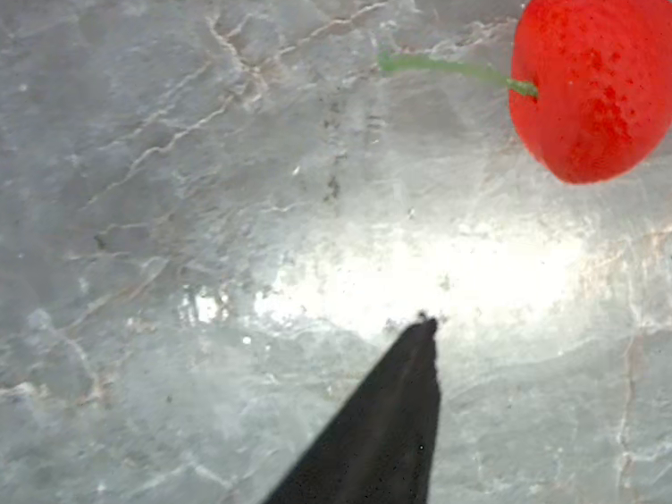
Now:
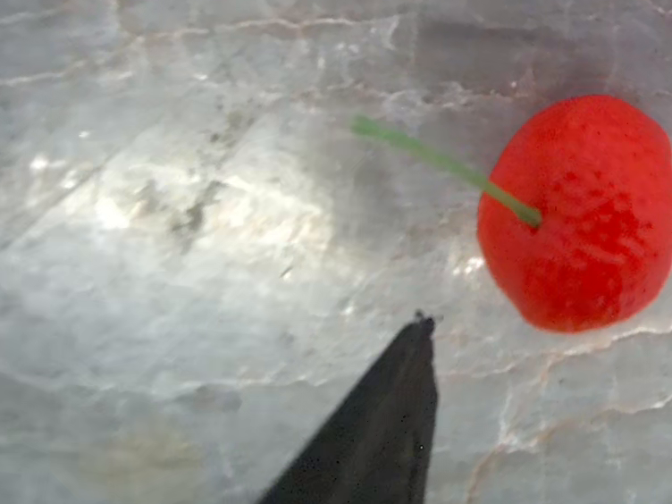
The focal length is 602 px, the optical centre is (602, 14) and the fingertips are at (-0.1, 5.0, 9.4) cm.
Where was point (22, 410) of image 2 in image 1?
[281, 357]
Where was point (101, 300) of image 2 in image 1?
[300, 265]
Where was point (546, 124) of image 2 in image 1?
[528, 16]
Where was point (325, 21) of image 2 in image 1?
[365, 9]
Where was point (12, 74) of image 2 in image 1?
[196, 119]
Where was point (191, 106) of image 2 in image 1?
[304, 105]
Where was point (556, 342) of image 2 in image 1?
[653, 222]
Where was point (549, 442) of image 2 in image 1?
out of view
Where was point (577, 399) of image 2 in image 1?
out of view
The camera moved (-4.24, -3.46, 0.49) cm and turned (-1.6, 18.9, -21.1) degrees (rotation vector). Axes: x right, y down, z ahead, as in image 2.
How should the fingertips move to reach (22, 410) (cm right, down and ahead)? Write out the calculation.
Match in image 1: (281, 357)
Lens distortion: small
Corrected for the turn = (281, 357) rotated by (1.6, -18.9, 21.1) degrees = (-182, 220)
Disparity in x = -182 - 22 = -204 px
Pixels from centre = -182 - 602 = -784 px
Depth = (focal length * move right - pixels from centre * move ahead) / disparity = (602 * (-4.24) - (-784) * 0.49) / (-204) = (-2552.48 - (-384.16)) / (-204) = -2168.32 / (-204) = 10.6 cm
Right of the camera: about -10.3 cm
Down from the camera: about 6.6 cm
From the fingertips = (right, down, depth) - fingertips = (-10.3, 6.6, 10.6) - (-0.1, 5.0, 9.4) = (-10.2, 1.6, 1.2) cm
Between the fingers? no
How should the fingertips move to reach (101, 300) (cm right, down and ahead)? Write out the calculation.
Match in image 1: (300, 265)
Lens distortion: small
Corrected for the turn = (300, 265) rotated by (1.6, -18.9, 21.1) degrees = (-102, 114)
Disparity in x = -102 - 101 = -203 px
Pixels from centre = -102 - 602 = -704 px
Depth = (focal length * move right - pixels from centre * move ahead) / disparity = (602 * (-4.24) - (-704) * 0.49) / (-203) = (-2552.48 - (-344.96)) / (-203) = -2207.52 / (-203) = 10.9 cm
Right of the camera: about -9.1 cm
Down from the camera: about 4.8 cm
From the fingertips = (right, down, depth) - fingertips = (-9.1, 4.8, 10.9) - (-0.1, 5.0, 9.4) = (-9.0, -0.2, 1.5) cm
Between the fingers? no
